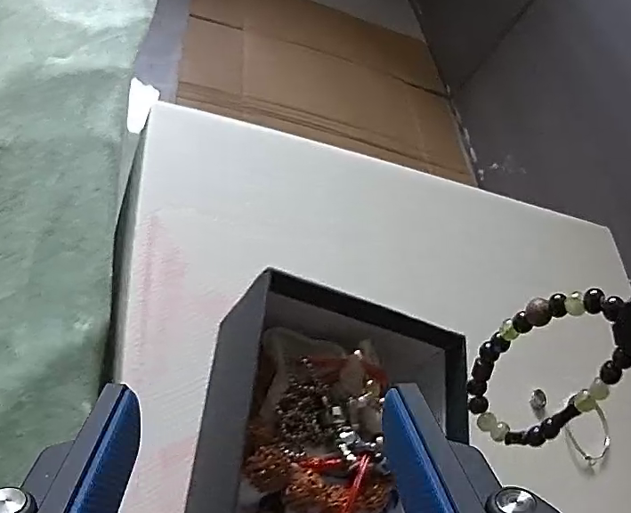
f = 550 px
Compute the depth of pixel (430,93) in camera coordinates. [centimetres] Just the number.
134.3
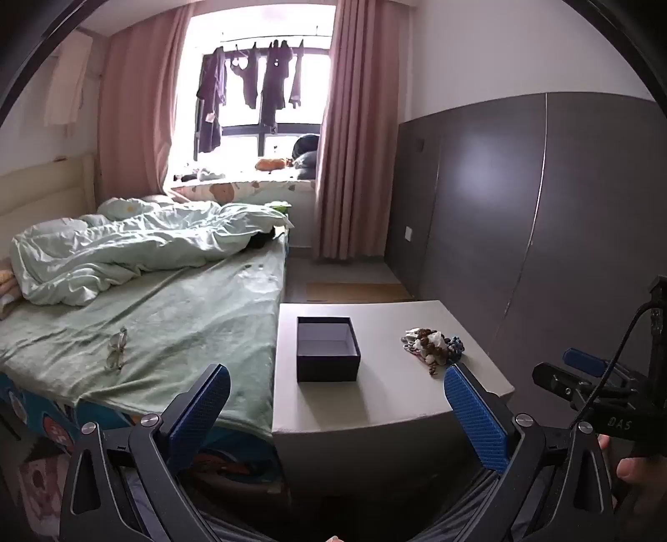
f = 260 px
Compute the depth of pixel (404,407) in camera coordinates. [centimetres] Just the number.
37.1
